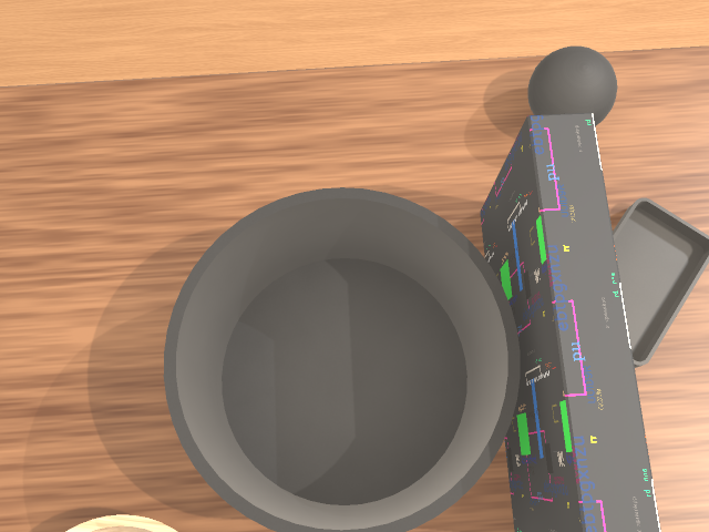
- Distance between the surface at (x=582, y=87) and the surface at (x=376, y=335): 15.2 cm
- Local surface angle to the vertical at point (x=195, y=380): 3°
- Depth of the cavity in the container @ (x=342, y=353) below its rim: 6.8 cm
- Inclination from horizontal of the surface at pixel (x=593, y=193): 0°
